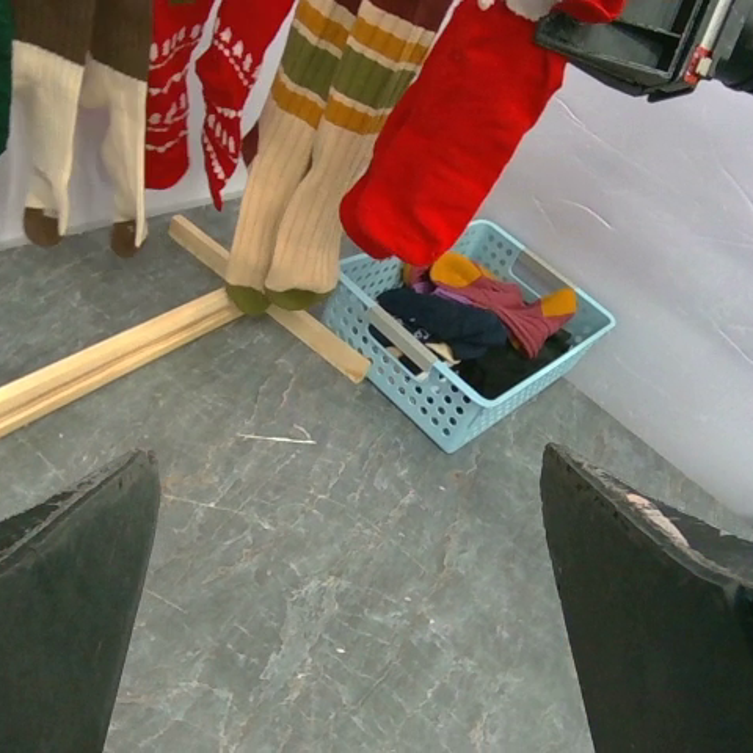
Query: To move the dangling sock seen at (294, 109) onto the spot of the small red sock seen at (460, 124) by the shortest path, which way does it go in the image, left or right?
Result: Right
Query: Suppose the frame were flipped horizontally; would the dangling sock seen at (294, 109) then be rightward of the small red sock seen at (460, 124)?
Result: Yes
